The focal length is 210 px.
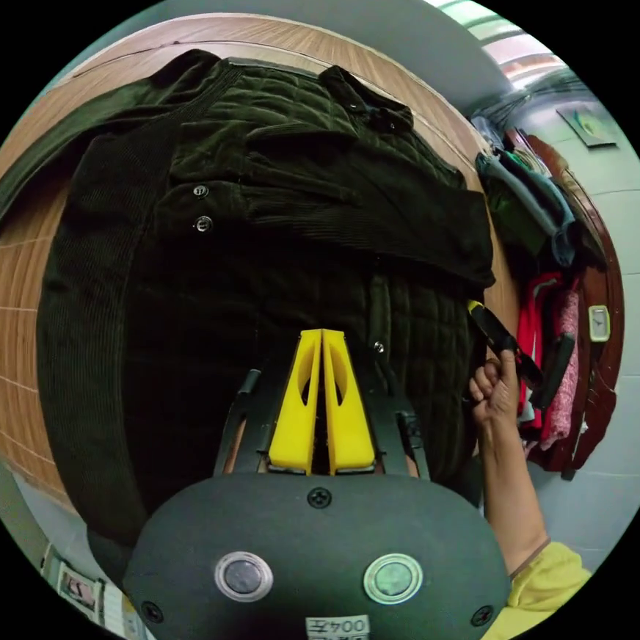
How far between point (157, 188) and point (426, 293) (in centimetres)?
32.2

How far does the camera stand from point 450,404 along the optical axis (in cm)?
26.8

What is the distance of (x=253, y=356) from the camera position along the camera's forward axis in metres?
0.153

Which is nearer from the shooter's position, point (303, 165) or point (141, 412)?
point (141, 412)

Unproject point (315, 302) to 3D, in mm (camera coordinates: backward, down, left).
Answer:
(-182, -15, 4)

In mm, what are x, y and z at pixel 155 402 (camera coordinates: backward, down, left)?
(-114, 58, 121)

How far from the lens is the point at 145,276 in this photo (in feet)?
0.391

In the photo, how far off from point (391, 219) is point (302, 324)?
17.2 centimetres

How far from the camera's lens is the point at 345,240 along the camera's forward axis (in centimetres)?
18.1

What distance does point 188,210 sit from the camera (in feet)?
0.384

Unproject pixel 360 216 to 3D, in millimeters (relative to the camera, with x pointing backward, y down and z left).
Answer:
(-198, -107, -41)

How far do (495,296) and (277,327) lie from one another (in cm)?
56.0

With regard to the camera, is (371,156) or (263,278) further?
(371,156)

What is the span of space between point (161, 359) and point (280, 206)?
0.148 m

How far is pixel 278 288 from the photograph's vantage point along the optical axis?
167 millimetres

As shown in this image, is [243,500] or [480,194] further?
[480,194]

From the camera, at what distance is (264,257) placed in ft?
0.536

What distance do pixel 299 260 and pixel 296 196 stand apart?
5.9 cm

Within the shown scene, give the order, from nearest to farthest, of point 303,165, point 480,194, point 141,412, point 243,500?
point 243,500, point 141,412, point 303,165, point 480,194

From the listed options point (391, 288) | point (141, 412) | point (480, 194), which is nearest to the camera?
point (141, 412)

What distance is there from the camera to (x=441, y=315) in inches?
10.63

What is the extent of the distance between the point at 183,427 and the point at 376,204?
0.294m

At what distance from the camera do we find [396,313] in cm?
22.4
